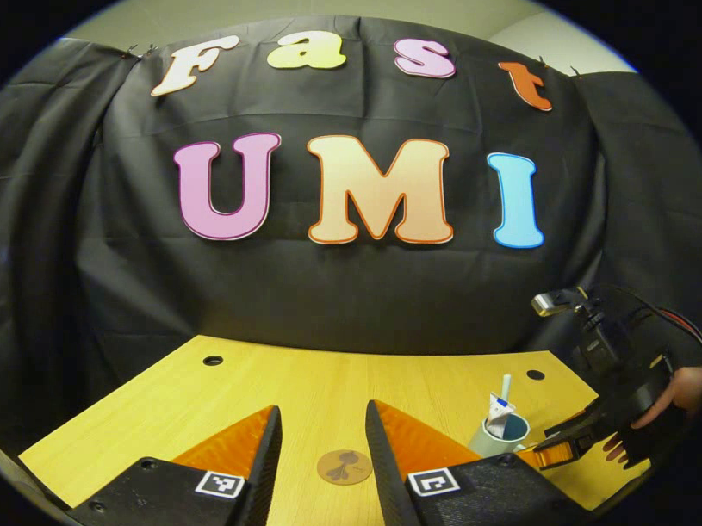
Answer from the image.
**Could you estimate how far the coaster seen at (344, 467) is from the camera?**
approx. 0.277 m

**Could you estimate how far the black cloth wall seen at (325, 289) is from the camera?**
approx. 0.678 m

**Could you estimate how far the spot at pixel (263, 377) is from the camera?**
approx. 0.524 m

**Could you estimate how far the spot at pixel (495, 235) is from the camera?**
approx. 0.655 m

